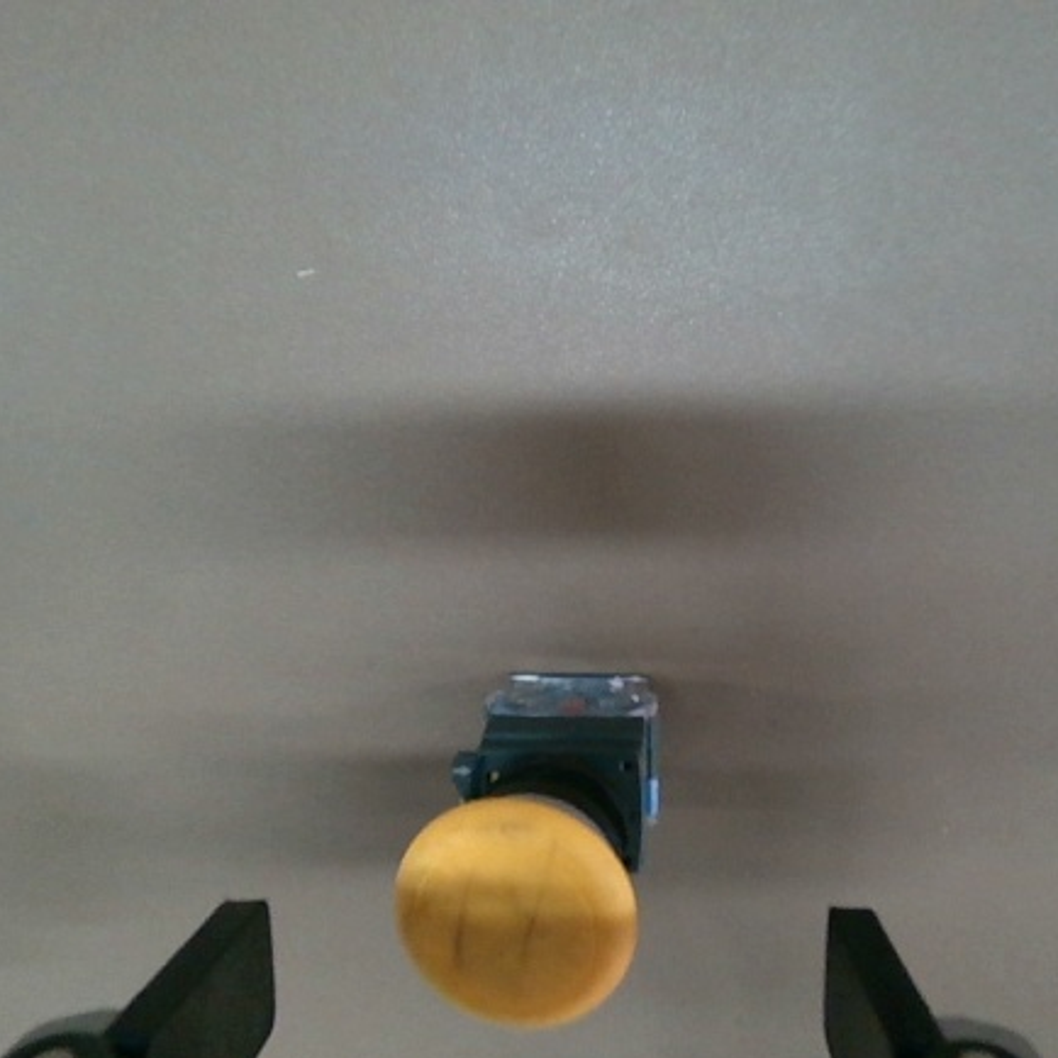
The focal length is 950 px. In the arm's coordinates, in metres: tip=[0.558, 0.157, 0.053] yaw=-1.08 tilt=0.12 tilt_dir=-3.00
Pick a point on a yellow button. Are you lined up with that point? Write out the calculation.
Yellow button: at (520, 915)
Going straight down, the gripper lands at: (558, 932)
Offset right in the image ≈ -0.004 m
Offset up in the image ≈ 0.014 m
Image right, in the arm's axes = (cos(yaw), sin(yaw)) = (cos(-1.08), sin(-1.08)) = (0.471, -0.882)
Image up, in the arm's axes = (-sin(yaw), cos(yaw)) = (0.882, 0.471)
Move = offset right × image right + offset up × image up = -0.004 × (0.471, -0.882) + 0.014 × (0.882, 0.471) = (0.010, 0.010) m
New position = tip + move = (0.558, 0.157) + (0.010, 0.010) = (0.568, 0.167) m
Length of the move = √(0.010² + 0.010²) = 0.014 m
Lined up (within 0.02 m)? 0.014 < 0.02, so yes
